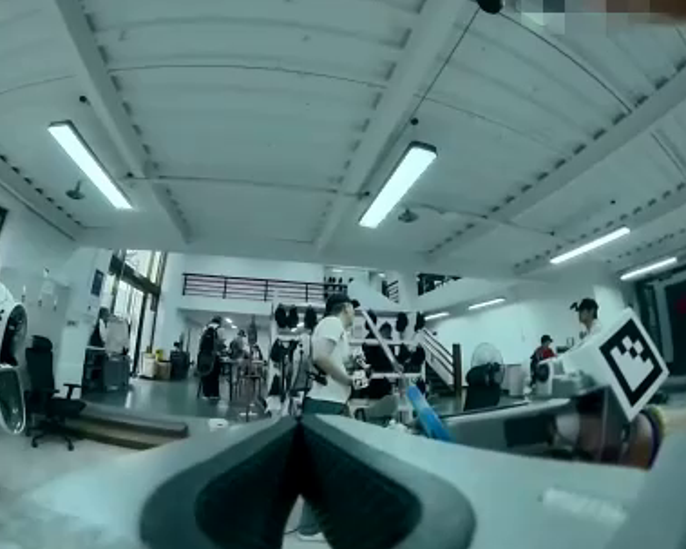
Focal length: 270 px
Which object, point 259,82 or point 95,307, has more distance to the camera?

point 95,307

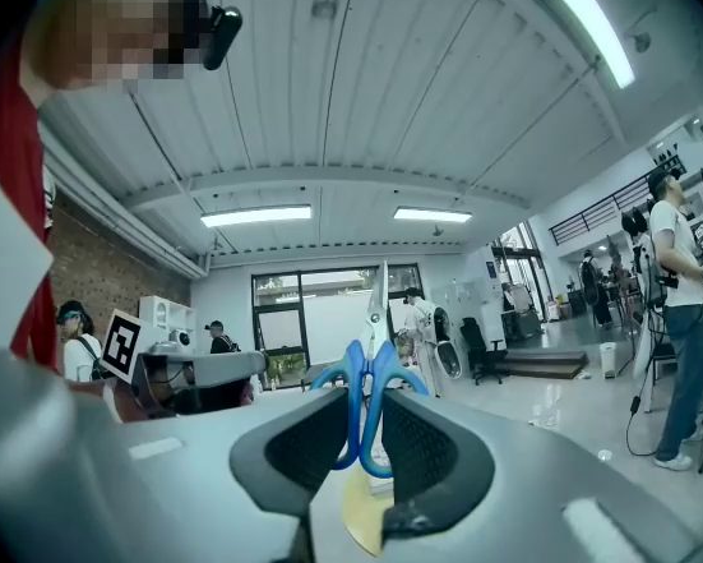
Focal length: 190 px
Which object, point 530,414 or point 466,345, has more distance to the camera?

point 466,345

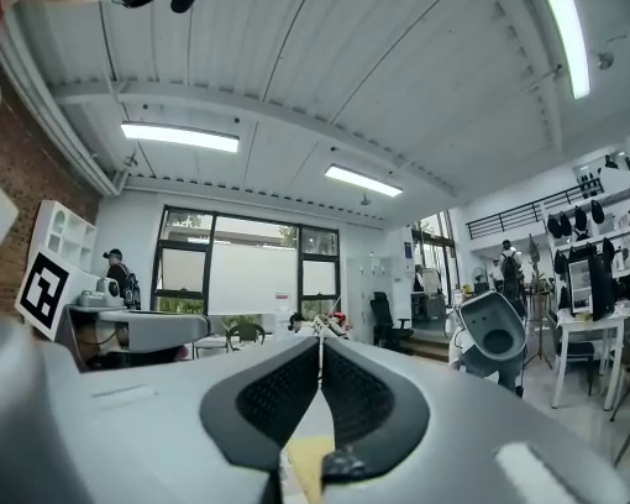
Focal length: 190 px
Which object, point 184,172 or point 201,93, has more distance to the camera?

point 184,172

